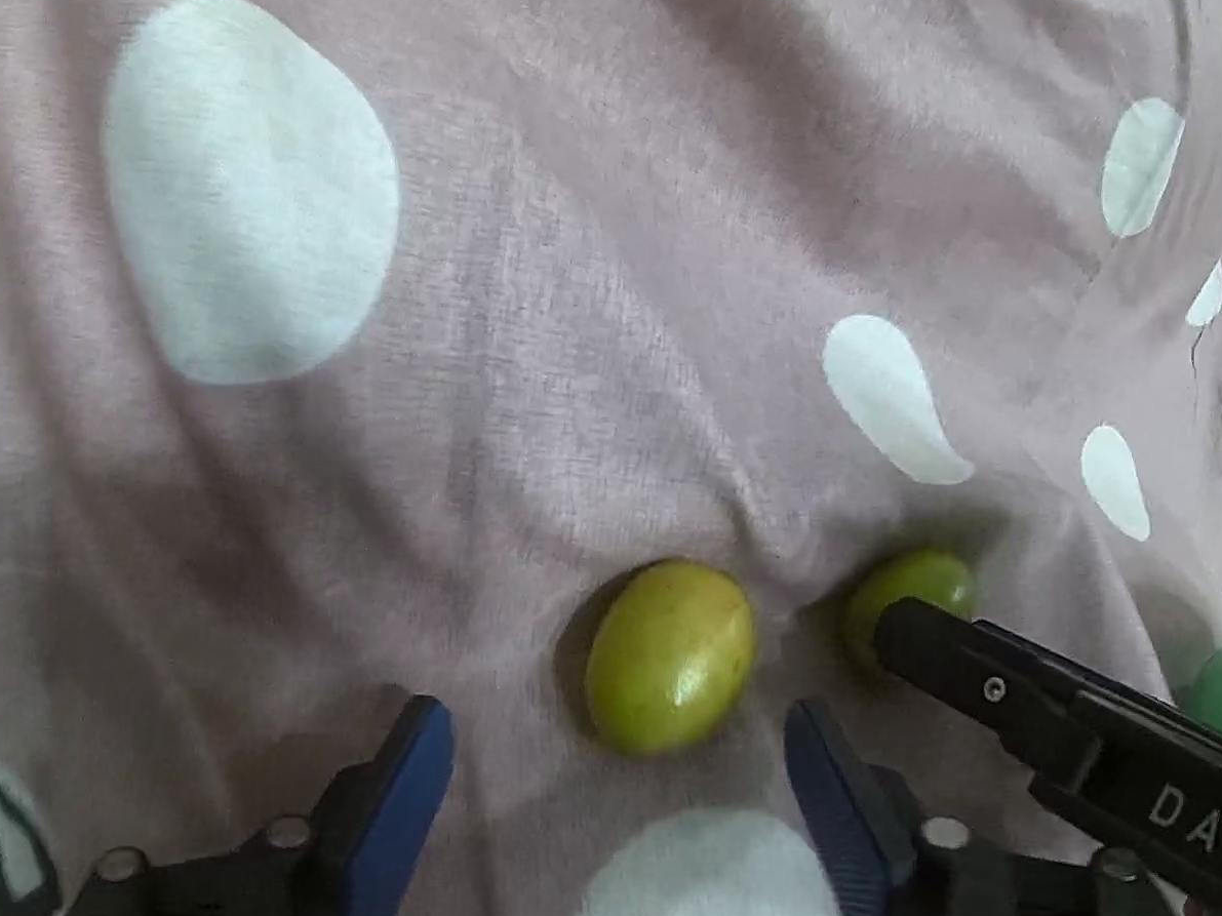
| grip width for the green fruit at (669, 663) (mm) | 33 |
